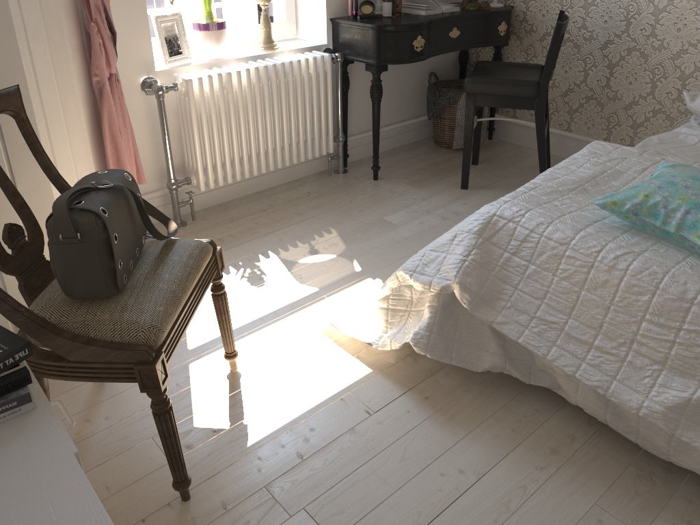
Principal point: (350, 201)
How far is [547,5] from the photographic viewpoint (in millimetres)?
3375

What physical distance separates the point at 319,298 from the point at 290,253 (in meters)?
0.36

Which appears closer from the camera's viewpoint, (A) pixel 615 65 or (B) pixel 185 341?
(B) pixel 185 341

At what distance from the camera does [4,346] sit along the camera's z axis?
111cm

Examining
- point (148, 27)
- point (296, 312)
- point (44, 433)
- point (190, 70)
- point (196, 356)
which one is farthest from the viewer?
point (190, 70)

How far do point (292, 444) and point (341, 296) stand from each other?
2.35 ft

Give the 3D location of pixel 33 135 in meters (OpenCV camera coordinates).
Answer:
(-0.82, -0.17, 1.57)

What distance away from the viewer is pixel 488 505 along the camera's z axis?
1427 millimetres

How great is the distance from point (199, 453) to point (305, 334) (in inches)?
22.0

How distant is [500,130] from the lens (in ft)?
12.6

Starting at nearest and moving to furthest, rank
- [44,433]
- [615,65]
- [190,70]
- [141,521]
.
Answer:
[44,433], [141,521], [190,70], [615,65]

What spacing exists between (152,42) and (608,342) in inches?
90.6

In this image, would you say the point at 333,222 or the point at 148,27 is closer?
the point at 148,27

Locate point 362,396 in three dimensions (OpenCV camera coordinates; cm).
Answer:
(4, 57, 176)

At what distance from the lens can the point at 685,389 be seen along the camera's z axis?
135 centimetres

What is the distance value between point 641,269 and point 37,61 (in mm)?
1729

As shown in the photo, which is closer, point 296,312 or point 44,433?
point 44,433

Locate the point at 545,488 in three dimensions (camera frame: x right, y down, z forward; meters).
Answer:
(0.47, 0.70, 1.47)

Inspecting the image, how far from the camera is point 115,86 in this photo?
2099 mm

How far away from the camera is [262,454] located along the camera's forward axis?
1.57m

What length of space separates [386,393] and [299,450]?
318mm

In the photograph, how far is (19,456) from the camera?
39.9 inches

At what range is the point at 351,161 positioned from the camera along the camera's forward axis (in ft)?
11.6
